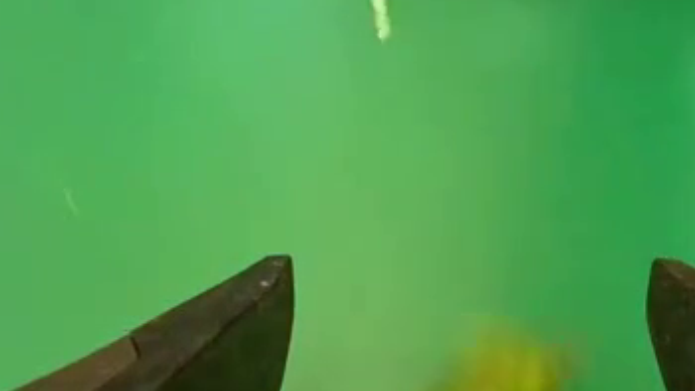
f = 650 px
1. Can you tell how far the spot at (x=539, y=205) is from the camera? Tell me briefly.
Close to 162 mm.
2. Compare the spot at (x=475, y=181) with the spot at (x=32, y=66): which one is closer to the camera? Tell me briefly.
The spot at (x=475, y=181) is the nearer one.
3. Which is more close to camera, the spot at (x=465, y=120) or the spot at (x=680, y=26)? Tell me briefly.
The spot at (x=465, y=120), by the look of it.
